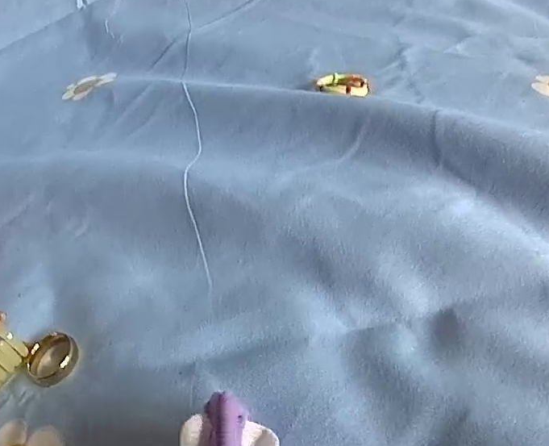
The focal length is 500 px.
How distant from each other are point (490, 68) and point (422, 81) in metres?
0.049

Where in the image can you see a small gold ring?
(341, 83)

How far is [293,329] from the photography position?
0.527 ft

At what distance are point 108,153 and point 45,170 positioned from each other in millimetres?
39

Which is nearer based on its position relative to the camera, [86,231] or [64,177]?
[86,231]

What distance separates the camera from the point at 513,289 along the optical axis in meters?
0.150

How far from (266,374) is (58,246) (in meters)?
0.135

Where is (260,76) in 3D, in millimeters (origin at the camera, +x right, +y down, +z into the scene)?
(-7, -94, 306)

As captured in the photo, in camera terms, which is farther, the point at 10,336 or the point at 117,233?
the point at 117,233

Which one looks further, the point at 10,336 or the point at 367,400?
the point at 10,336

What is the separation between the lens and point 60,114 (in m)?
0.339

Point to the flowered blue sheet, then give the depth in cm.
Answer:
(365, 227), 17.6 cm

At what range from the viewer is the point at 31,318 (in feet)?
0.645

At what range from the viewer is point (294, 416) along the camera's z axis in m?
0.135

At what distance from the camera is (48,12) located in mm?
418

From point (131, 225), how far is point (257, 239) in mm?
64

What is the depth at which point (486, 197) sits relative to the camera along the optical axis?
0.181 meters

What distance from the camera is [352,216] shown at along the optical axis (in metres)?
0.180

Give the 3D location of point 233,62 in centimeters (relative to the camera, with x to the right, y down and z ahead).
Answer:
(-2.5, -11.1, 32.8)
